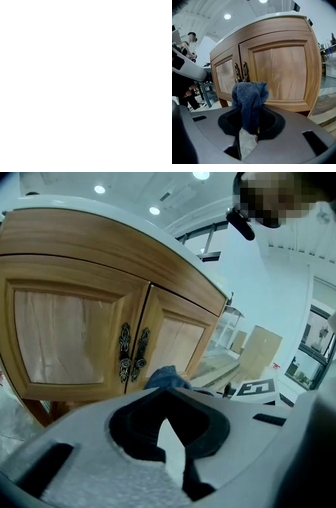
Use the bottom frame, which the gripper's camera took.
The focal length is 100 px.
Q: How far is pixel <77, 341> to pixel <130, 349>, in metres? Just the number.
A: 0.100
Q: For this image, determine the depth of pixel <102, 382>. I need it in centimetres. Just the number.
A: 19.0
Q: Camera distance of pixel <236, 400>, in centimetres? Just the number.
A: 9.7
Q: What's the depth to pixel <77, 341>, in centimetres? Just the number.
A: 13.2
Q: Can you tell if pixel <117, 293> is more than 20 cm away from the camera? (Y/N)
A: N.
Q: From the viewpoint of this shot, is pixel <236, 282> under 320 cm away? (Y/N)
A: Y.
